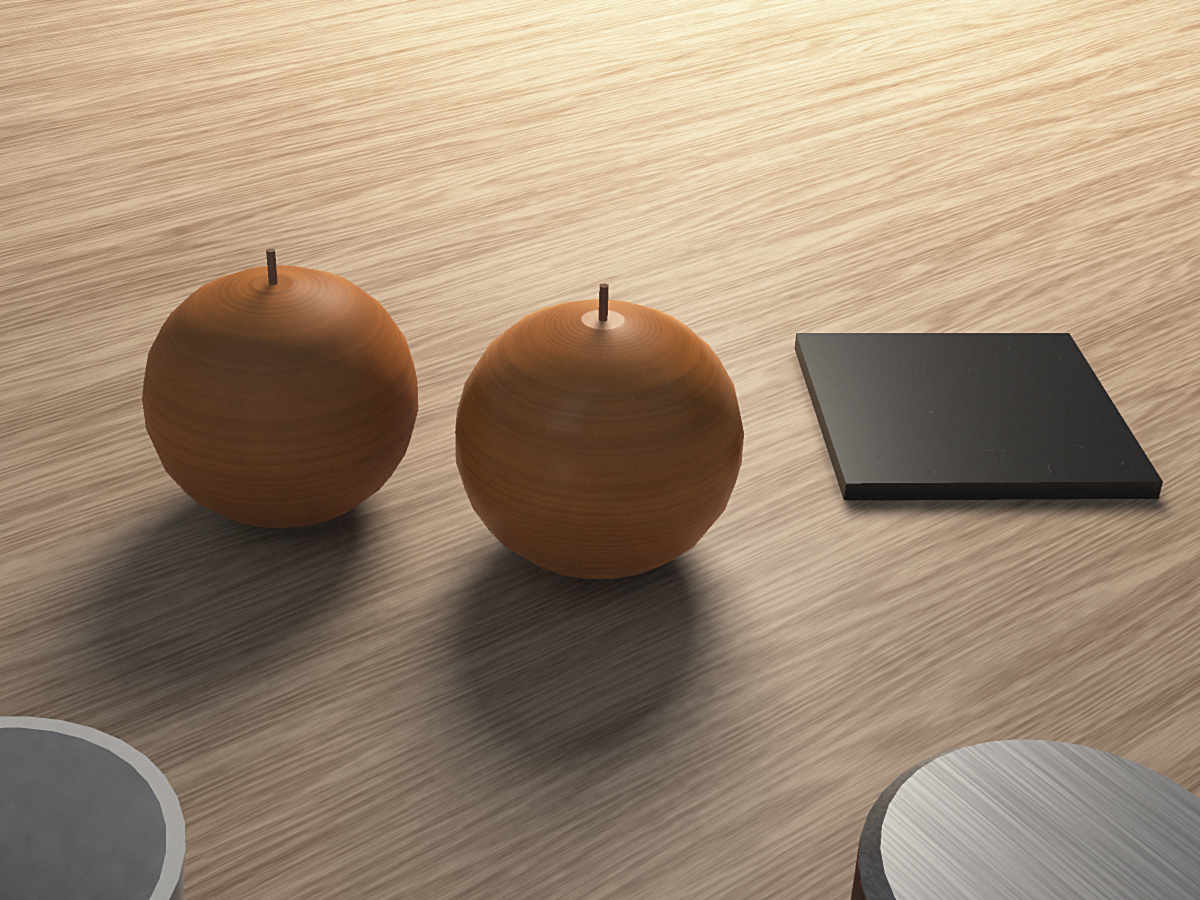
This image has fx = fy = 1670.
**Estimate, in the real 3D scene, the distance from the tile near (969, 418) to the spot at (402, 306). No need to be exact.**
21 centimetres

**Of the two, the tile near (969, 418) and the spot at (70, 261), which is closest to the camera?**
The tile near (969, 418)

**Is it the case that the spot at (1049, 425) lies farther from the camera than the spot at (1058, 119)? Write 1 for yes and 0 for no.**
0

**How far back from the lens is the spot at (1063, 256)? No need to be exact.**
68 centimetres

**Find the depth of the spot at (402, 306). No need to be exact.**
62 centimetres

